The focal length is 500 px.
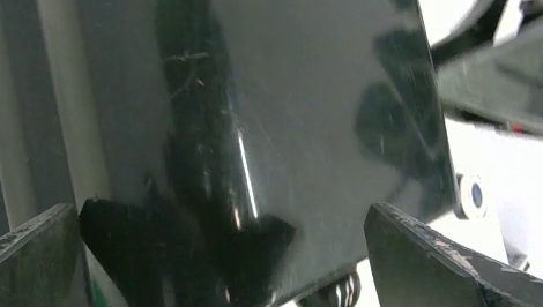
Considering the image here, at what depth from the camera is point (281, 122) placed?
0.158 metres

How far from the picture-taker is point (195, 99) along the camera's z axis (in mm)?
136

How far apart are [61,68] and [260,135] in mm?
61

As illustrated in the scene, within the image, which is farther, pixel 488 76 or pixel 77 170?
pixel 488 76

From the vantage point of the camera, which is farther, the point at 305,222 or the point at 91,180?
the point at 305,222

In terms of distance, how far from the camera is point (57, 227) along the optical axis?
0.399 feet

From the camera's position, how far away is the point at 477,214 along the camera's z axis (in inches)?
28.20

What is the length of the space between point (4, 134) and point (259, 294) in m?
0.110

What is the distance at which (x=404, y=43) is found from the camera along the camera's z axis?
0.229 meters

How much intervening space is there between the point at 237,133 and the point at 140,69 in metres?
0.032

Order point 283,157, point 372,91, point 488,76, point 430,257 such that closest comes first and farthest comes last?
1. point 430,257
2. point 283,157
3. point 372,91
4. point 488,76

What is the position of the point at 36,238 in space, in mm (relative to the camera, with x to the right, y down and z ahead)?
(-53, 19, 108)

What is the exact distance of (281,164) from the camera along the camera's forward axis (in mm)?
155

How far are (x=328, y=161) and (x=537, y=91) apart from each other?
6.15 inches

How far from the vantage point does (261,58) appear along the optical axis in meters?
0.155

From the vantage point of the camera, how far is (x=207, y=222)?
13.5 cm

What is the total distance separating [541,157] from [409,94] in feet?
2.269

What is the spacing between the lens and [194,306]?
0.132 m

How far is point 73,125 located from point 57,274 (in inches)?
1.65

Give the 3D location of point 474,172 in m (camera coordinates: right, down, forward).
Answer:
(0.297, 0.028, 0.764)

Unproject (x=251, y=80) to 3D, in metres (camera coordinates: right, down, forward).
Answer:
(-0.006, -0.022, 0.150)

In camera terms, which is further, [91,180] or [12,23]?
[12,23]

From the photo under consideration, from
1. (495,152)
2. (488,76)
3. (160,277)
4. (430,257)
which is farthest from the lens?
(495,152)
